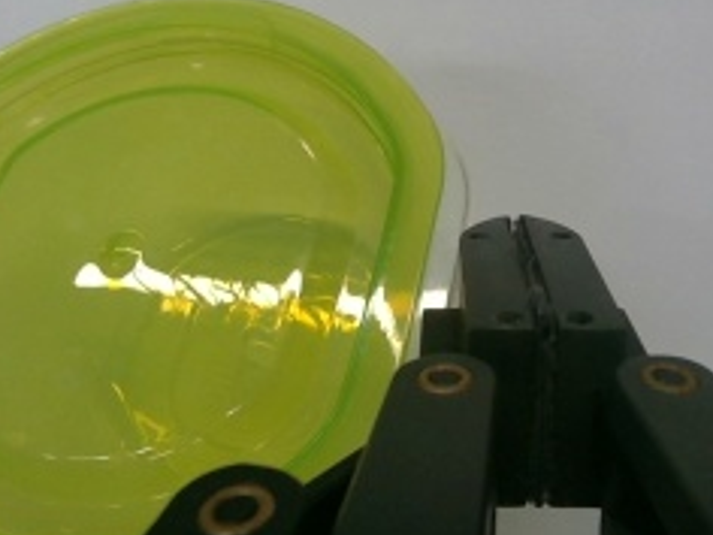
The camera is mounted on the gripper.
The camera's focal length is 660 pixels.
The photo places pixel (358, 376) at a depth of 144 millimetres.
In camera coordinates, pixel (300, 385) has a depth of 149 millimetres.
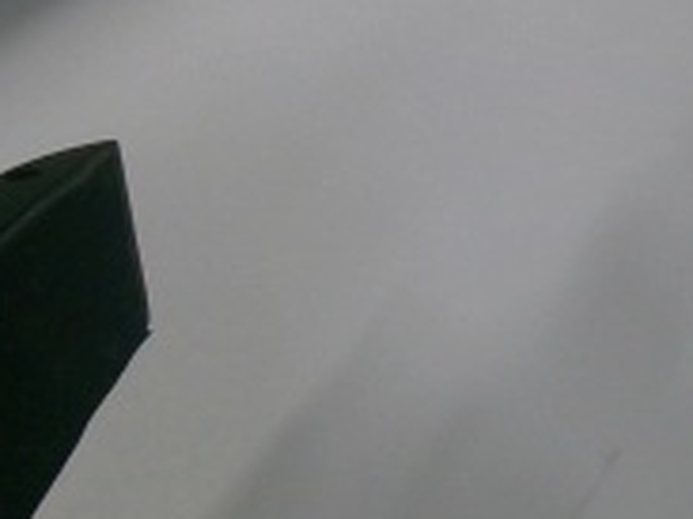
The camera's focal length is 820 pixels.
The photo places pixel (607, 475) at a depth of 131 millimetres.
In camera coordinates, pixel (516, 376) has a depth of 141 millimetres.
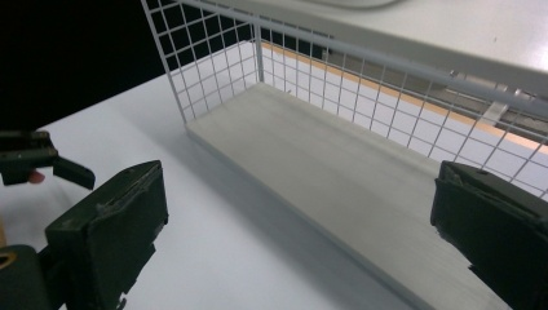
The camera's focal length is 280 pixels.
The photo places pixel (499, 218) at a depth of 67 millimetres.
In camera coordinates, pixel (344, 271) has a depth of 252 millimetres.
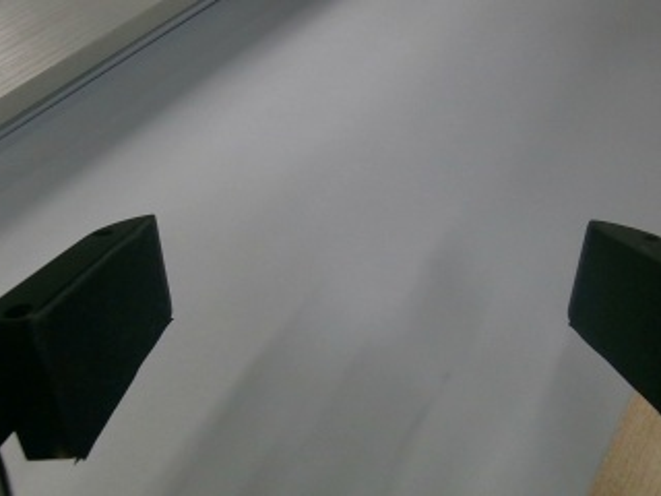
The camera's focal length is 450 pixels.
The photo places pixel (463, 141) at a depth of 181 millimetres.
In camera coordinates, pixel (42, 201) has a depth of 169 millimetres.
